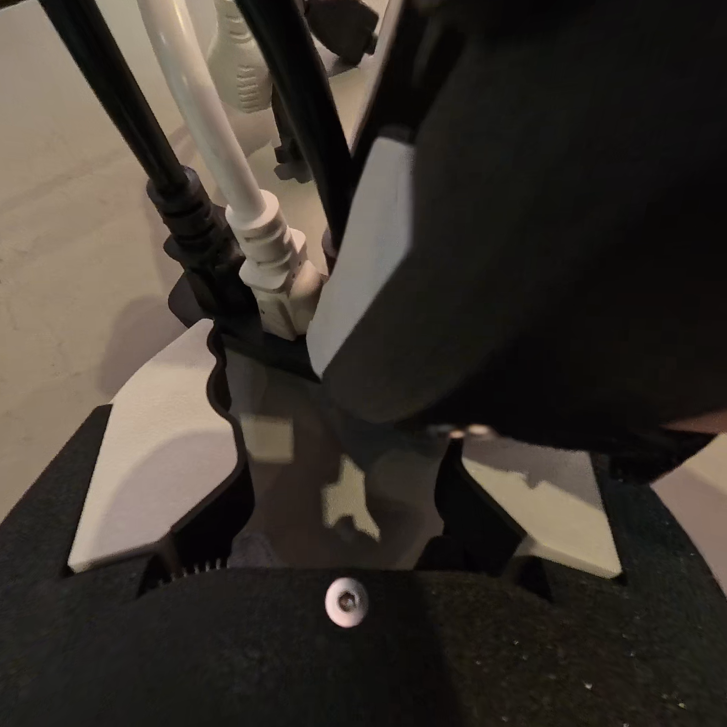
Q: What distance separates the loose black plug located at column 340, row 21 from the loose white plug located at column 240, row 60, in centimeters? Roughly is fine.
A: Straight line: 8 centimeters.
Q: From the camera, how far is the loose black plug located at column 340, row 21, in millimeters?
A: Roughly 192 millimeters.
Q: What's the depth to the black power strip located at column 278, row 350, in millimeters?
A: Depth: 139 millimeters.
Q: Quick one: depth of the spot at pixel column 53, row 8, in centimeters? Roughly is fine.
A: I'd say 6 centimeters.
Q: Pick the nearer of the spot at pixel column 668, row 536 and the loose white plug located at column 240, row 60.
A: That would be the spot at pixel column 668, row 536.
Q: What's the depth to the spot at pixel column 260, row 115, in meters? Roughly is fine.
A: The spot at pixel column 260, row 115 sits about 0.21 meters away.
